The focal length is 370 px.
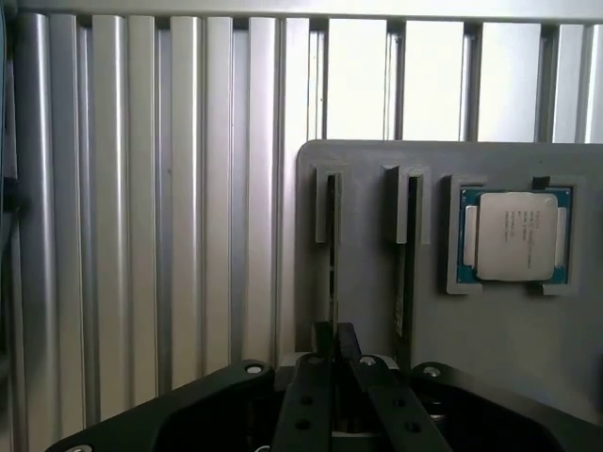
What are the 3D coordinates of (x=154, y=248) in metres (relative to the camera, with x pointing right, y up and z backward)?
(-0.078, -0.009, -0.196)

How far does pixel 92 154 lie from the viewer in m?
0.19

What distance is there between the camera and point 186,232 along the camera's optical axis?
19.5 centimetres

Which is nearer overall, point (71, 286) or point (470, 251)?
point (470, 251)

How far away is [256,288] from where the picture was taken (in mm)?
196

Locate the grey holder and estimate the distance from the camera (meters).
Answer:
[363, 282], 0.189 meters

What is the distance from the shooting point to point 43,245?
0.642ft

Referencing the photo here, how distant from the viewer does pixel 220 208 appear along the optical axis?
19.5 cm

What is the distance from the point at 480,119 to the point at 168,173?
0.545 feet

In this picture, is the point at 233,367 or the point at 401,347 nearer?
the point at 233,367

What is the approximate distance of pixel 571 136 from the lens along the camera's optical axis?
192 mm

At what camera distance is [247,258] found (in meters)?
0.20

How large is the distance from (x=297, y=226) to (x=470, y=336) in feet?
0.35

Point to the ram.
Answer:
[332,247]

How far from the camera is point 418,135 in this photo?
0.629 ft

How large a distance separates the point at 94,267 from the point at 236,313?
8.0 cm

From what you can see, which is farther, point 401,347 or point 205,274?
point 205,274

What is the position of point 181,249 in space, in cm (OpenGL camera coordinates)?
(-6.3, -1.0, -19.6)
